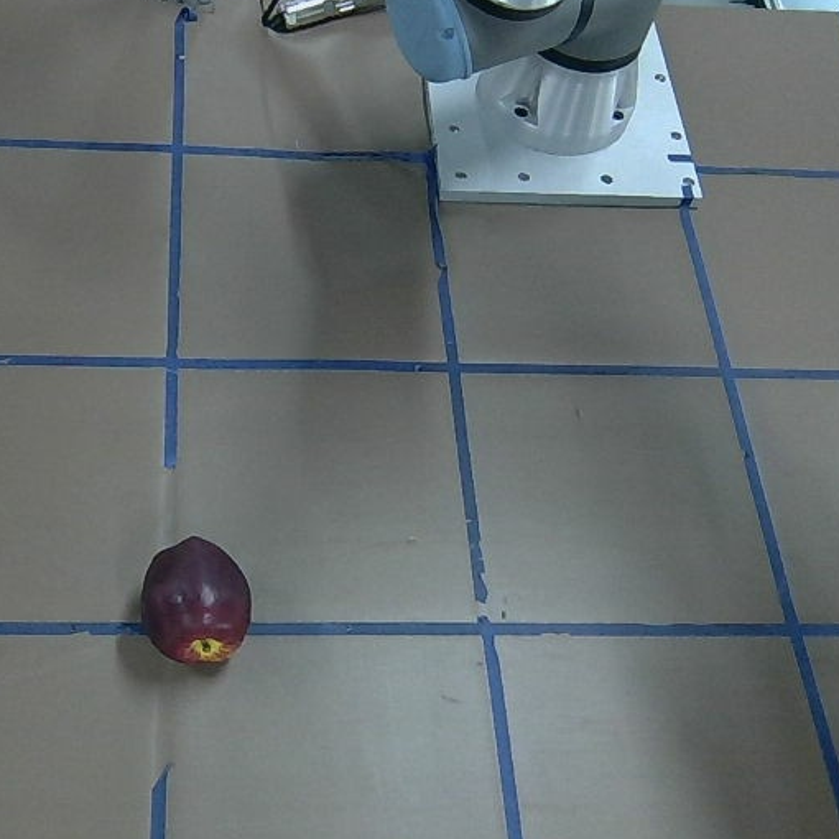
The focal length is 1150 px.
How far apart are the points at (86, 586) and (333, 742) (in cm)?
21.8
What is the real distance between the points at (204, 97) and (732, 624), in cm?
68.5
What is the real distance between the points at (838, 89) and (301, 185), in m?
0.570
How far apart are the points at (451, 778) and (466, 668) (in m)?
0.084
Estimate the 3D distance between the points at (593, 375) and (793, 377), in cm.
17.5
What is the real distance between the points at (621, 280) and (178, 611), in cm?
53.1
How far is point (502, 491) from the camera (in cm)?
92.6
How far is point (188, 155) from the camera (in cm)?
108.9
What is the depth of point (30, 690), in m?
0.826
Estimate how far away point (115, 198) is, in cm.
105.4
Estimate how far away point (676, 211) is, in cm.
108.4
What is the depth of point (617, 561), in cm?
89.9
